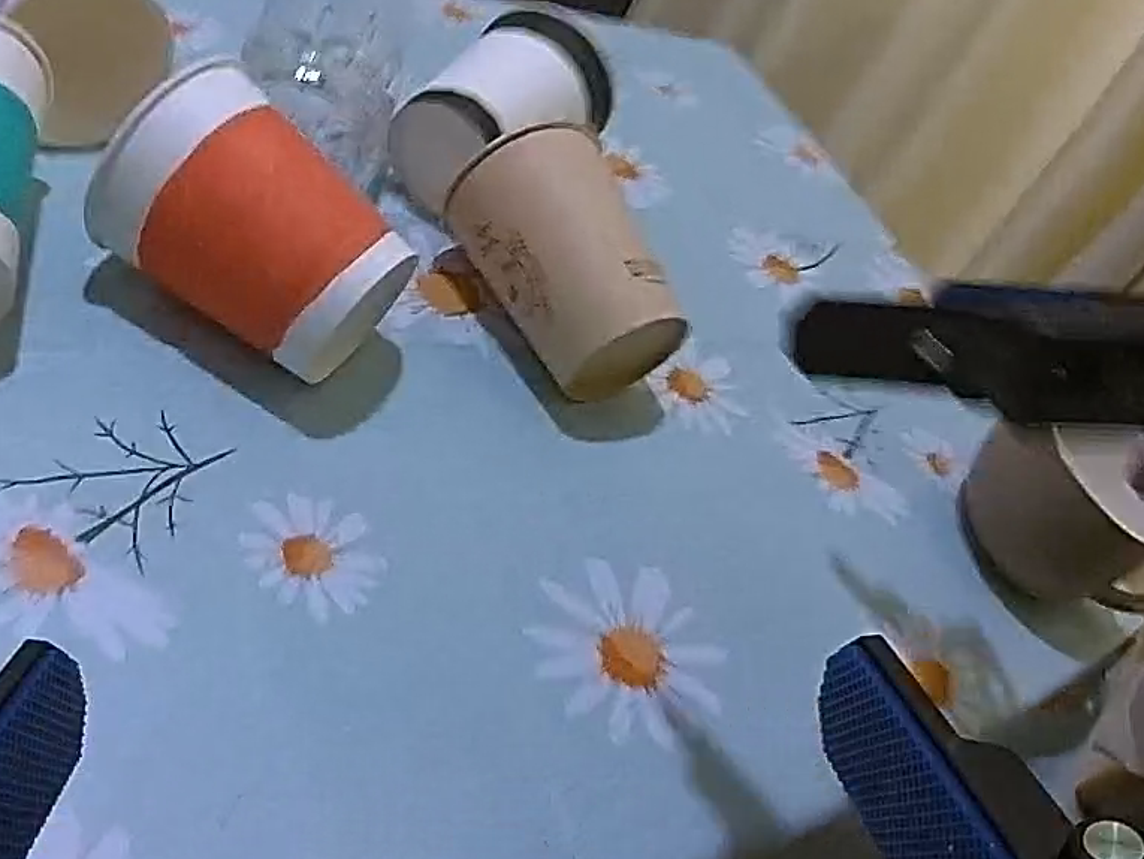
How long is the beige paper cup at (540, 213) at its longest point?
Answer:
Roughly 3.9in.
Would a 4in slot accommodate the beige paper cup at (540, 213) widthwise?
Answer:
Yes
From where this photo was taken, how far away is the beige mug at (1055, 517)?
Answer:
It's roughly 12.7in from the lens.
